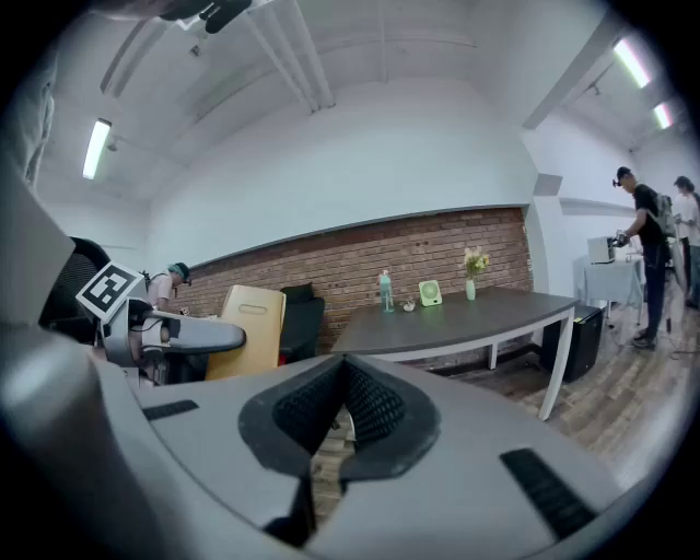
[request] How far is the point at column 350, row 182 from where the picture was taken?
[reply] Approximately 1.26 m
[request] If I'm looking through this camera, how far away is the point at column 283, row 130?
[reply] Approximately 1.36 m
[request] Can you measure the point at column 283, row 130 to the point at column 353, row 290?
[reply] Approximately 1.84 m
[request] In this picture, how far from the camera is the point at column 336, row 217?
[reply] Approximately 1.28 m
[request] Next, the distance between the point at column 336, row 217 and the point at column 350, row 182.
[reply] Approximately 0.32 m
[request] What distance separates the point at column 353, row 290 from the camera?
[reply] Approximately 1.41 m
